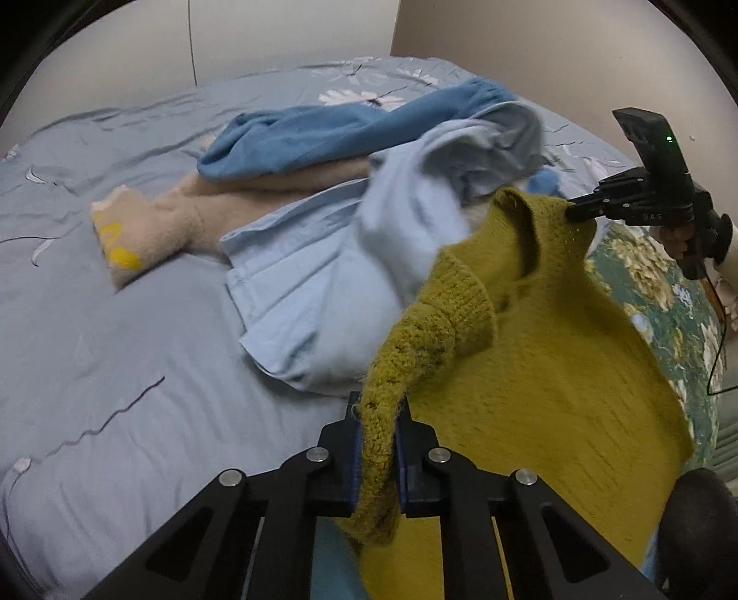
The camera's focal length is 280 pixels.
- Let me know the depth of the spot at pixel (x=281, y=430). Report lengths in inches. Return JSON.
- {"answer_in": 7.0}
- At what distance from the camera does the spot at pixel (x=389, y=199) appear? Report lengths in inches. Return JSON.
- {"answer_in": 7.3}
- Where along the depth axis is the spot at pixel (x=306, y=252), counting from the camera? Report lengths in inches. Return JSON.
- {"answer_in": 8.3}
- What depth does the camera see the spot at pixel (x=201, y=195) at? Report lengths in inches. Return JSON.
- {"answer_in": 9.1}
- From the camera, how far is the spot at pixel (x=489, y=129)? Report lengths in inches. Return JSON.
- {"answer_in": 7.3}
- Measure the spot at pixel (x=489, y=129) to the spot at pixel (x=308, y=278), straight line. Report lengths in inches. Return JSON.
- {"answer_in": 7.7}
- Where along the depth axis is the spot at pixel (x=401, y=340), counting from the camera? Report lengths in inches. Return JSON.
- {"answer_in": 4.1}
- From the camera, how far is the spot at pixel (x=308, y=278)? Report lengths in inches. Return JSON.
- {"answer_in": 8.0}
